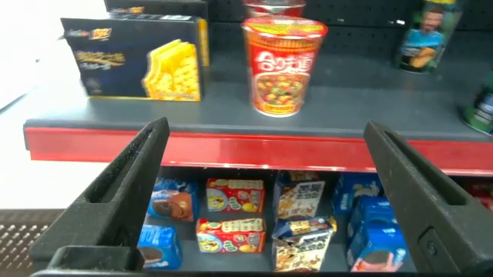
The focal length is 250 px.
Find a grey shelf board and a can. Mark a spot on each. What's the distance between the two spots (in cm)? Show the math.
Grey shelf board: at (362, 91), depth ≈ 40.0 cm
Can: at (283, 38), depth ≈ 25.5 cm
Gap across the image ≈ 14.8 cm
Depth gap = 40.0 - 25.5 = 14.5 cm
Distance = √(gap across the image² + depth gap²) = √(14.8² + 14.5²) = 20.7 cm
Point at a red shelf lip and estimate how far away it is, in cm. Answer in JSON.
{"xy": [196, 149], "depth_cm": 29.7}
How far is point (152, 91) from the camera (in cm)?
33.3
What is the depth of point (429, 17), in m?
0.412
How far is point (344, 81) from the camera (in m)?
0.423
